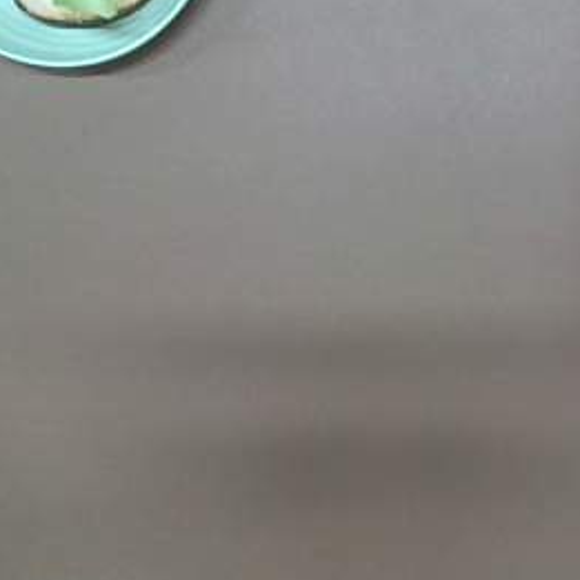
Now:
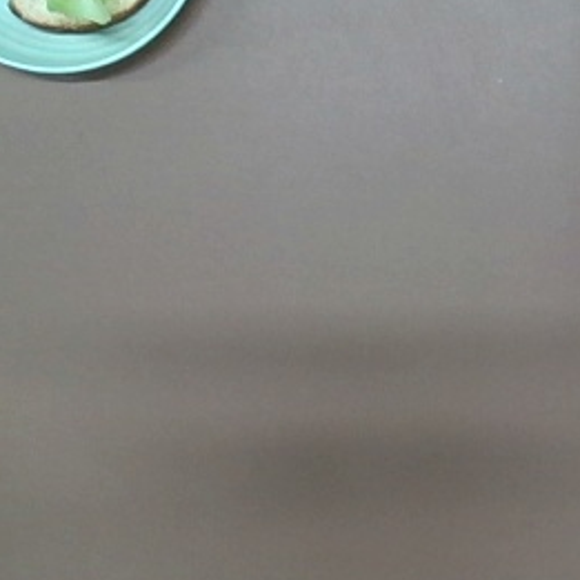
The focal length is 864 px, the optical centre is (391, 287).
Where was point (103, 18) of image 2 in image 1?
[108, 13]
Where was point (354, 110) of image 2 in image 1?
[359, 106]
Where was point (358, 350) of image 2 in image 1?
[362, 346]
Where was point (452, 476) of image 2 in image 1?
[455, 474]
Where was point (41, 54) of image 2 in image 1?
[45, 48]
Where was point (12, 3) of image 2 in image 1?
out of view
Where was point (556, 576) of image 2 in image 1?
[559, 575]
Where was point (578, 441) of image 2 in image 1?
out of view
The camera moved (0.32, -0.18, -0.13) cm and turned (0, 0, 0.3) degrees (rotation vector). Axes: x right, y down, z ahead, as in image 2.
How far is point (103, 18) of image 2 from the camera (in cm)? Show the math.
In image 1: (108, 13)
Lens distortion: small
Without the rotation = (108, 13) rotated by (0, 0, -0.3) degrees = (107, 14)
Disparity in x = 107 - 103 = 4 px, too small to triangulate
Estimated depth ≈ 52.2 cm
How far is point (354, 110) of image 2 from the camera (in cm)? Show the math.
In image 1: (359, 106)
Lens distortion: small
Without the rotation = (359, 106) rotated by (0, 0, -0.3) degrees = (358, 106)
Disparity in x = 358 - 354 = 4 px, too small to triangulate
Estimated depth ≈ 55.6 cm
